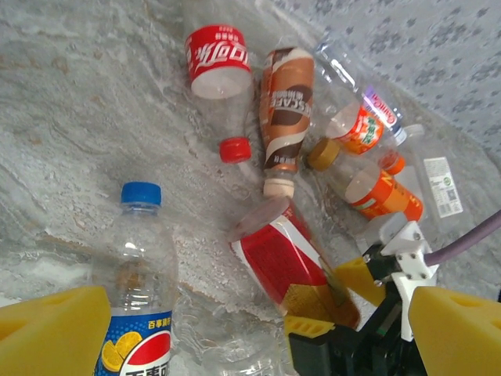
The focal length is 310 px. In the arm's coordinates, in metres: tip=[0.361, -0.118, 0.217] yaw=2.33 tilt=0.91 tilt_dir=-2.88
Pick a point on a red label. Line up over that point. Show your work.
Red label: pixel (216, 46)
Spot straight below the gripper: (151, 296)
Gap right in the image ≈ 0.035 m
Gap up in the image ≈ 0.221 m
Image right, in the arm's axes = (cos(yaw), sin(yaw)) = (cos(2.33), sin(2.33)) = (-0.688, 0.725)
Image up, in the arm's axes = (-sin(yaw), cos(yaw)) = (-0.725, -0.688)
Move = gap right · image right + gap up · image up = 0.035 · (-0.688, 0.725) + 0.221 · (-0.725, -0.688) = (-0.184, -0.127) m
Goal = tip + move = (0.361, -0.118) + (-0.184, -0.127) = (0.177, -0.245) m
Distance to move = √((-0.184)² + (-0.127)²) = 0.224 m
Lined up before moving (within 0.02 m)? 0.224 ≥ 0.02, so no
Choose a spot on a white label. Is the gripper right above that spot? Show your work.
White label: pixel (446, 196)
Spot straight below the gripper: (151, 296)
Gap right in the image ≈ 0.396 m
Gap up in the image ≈ 0.130 m
Image right, in the arm's axes = (cos(yaw), sin(yaw)) = (cos(2.33), sin(2.33)) = (-0.688, 0.725)
Image up, in the arm's axes = (-sin(yaw), cos(yaw)) = (-0.725, -0.688)
Move = gap right · image right + gap up · image up = 0.396 · (-0.688, 0.725) + 0.130 · (-0.725, -0.688) = (-0.367, 0.198) m
Goal = tip + move = (0.361, -0.118) + (-0.367, 0.198) = (-0.006, 0.080) m
Distance to move = √((-0.367)² + 0.198²) = 0.417 m
Lined up (within 0.02 m)? 0.417 ≥ 0.02, so no
